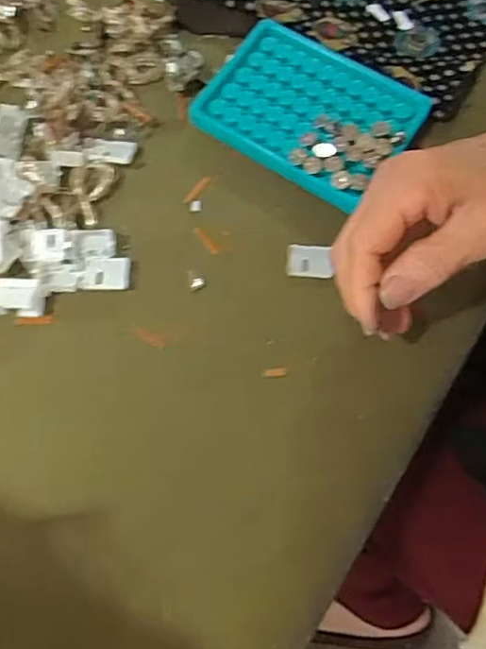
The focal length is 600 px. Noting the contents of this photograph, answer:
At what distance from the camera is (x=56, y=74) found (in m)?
0.404

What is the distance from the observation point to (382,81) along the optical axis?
15.42 inches

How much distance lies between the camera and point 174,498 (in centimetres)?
33.2

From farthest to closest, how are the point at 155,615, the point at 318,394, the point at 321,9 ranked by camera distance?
the point at 321,9 > the point at 318,394 > the point at 155,615

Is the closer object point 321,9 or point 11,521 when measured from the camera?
point 11,521

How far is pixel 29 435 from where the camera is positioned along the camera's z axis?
34.4 centimetres

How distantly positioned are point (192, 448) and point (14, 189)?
193 millimetres

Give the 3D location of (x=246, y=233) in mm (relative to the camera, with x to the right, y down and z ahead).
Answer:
(2, -58, 377)

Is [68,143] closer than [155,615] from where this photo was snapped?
No

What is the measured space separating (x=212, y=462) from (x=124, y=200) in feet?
0.572

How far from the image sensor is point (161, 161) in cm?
39.4

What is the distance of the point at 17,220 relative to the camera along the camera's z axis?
366 millimetres

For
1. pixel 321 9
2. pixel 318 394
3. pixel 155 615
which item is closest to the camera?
pixel 155 615

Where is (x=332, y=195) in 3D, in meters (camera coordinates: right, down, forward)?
(0.056, -0.081, 0.369)

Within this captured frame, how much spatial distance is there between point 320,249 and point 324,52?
0.480ft

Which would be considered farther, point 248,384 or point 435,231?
point 248,384

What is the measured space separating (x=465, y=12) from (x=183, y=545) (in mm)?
402

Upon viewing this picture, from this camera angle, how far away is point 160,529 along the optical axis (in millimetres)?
328

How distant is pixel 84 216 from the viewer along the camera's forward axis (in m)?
0.379

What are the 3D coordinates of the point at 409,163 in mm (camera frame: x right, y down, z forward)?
(77, -75, 272)

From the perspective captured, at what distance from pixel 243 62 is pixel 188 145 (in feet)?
0.229

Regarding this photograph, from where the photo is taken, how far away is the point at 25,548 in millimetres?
329

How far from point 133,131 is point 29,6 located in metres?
0.134
